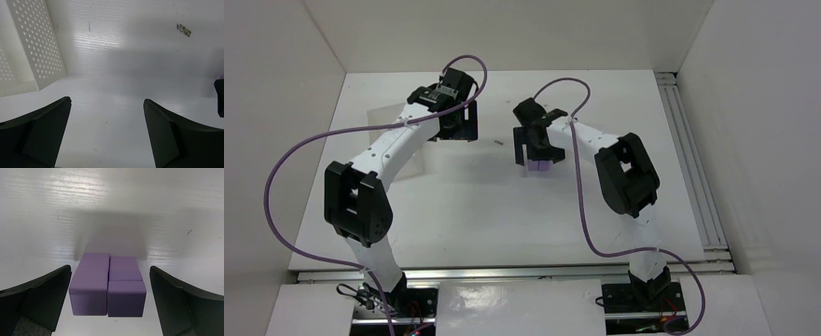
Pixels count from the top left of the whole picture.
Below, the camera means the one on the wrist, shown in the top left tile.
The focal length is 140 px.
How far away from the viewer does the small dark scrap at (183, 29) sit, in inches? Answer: Approximately 9.8 inches
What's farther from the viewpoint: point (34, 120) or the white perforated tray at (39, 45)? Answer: The white perforated tray at (39, 45)
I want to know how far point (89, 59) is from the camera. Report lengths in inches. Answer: Approximately 11.1 inches
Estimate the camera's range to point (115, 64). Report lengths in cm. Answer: Approximately 28.0 centimeters
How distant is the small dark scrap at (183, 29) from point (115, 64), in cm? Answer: Approximately 14.0 centimeters
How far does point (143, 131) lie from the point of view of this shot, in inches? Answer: Approximately 12.8 inches
